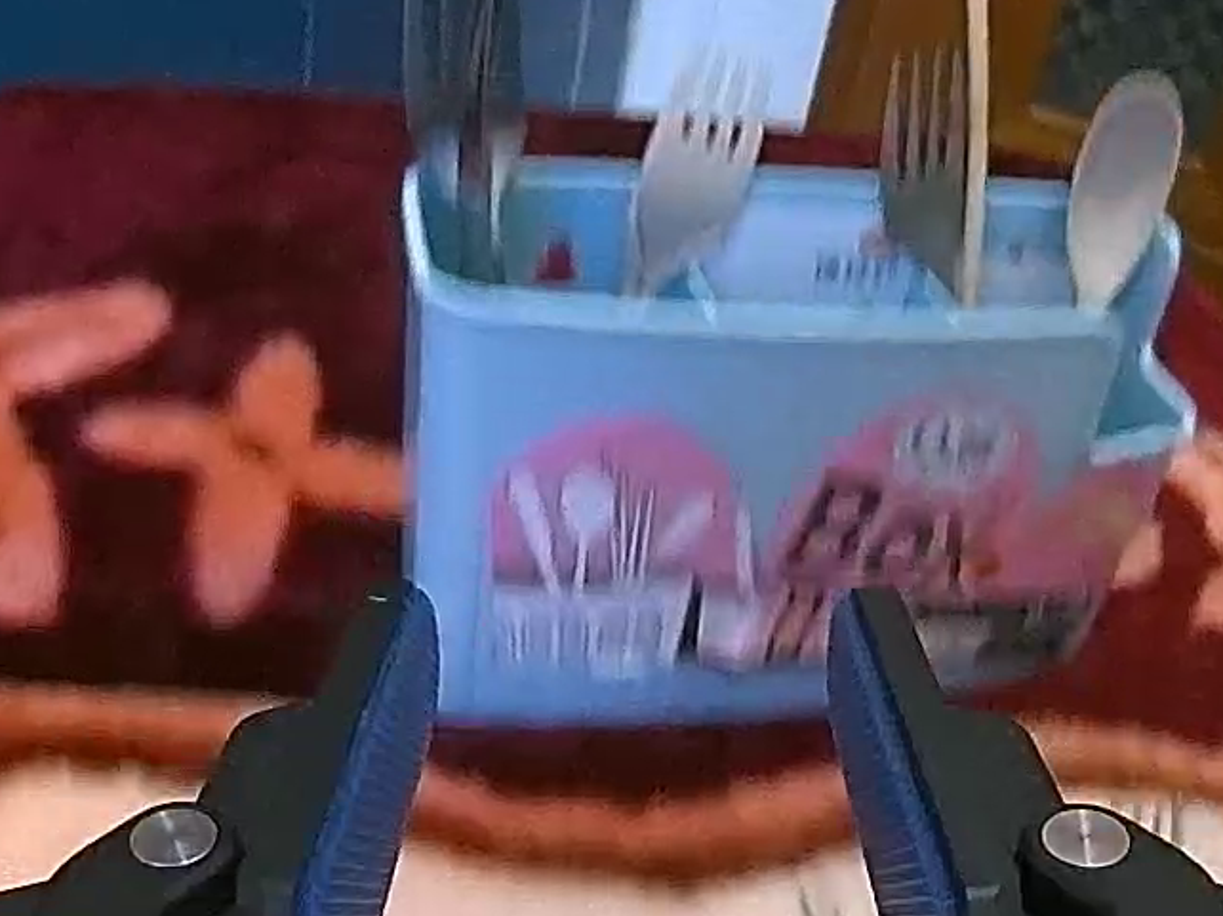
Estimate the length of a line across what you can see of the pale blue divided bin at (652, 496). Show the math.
True span ~ 13.0 cm
Opposite edges: (796, 170), (804, 713)
Span in pixels = sqrt((804 - 796)**2 + (713 - 170)**2) = 543 px
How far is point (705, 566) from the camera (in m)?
0.243
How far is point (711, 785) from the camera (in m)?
0.250
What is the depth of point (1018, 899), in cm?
7.3
